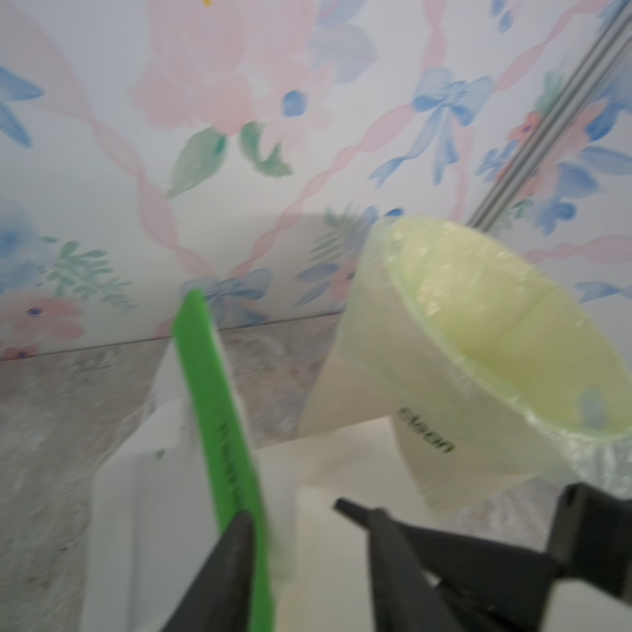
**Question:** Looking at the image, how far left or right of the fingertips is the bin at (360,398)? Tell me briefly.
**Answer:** 0.046 metres right or so.

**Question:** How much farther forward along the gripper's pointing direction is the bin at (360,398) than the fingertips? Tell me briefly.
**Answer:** Still 0.209 metres.

